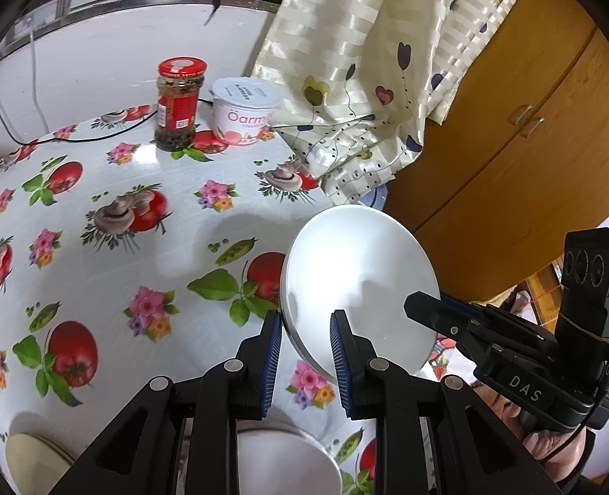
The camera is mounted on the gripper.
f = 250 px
### How far does the spot at 254,402 lie from the point of view of this shot?
About 6.6 cm

### how far away is the spot at 476,283 from the camera in this shot
About 77.6 cm

### Find the depth of the spot at 241,178.
About 33.6 cm

